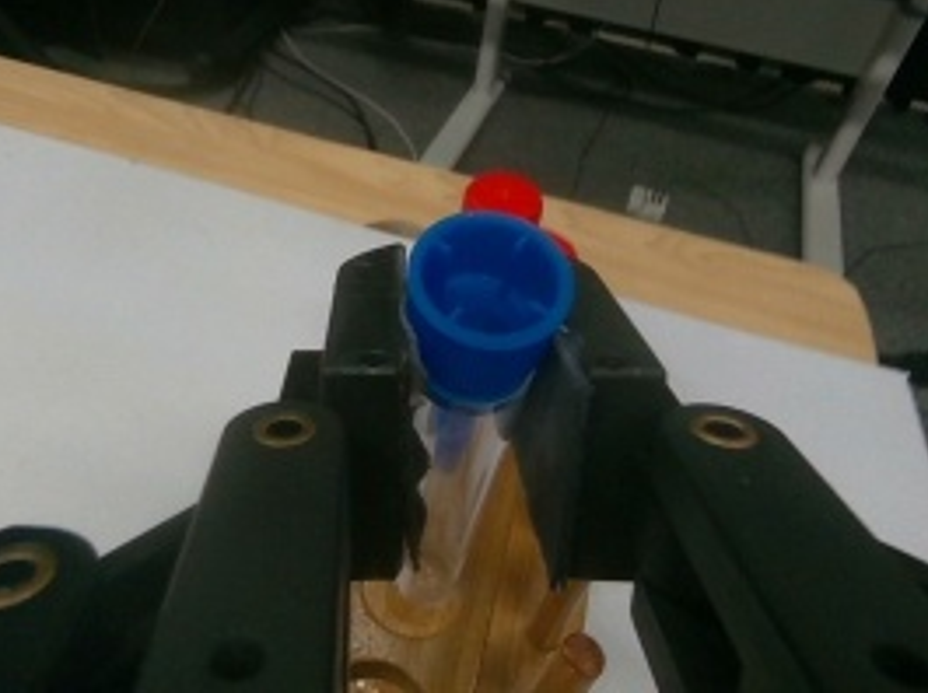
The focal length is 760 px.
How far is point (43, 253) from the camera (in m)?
0.361
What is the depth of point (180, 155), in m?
0.467
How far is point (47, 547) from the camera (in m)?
0.060
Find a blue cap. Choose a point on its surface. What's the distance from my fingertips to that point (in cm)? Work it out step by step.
Where the fingertips would meet: pixel (444, 316), depth ≈ 11.2 cm
Blue cap: pixel (492, 281), depth ≈ 9.5 cm
Ahead = object depth - fingertip depth = 9.5 - 11.2 = -1.7 cm
Right of the fingertips ≈ 0.5 cm
Down from the fingertips ≈ -0.5 cm
Straight-line distance = sqrt(ahead^2 + right^2 + down^2) = sqrt((-1.7)^2 + 0.5^2 + (-0.5)^2) = 1.8 cm
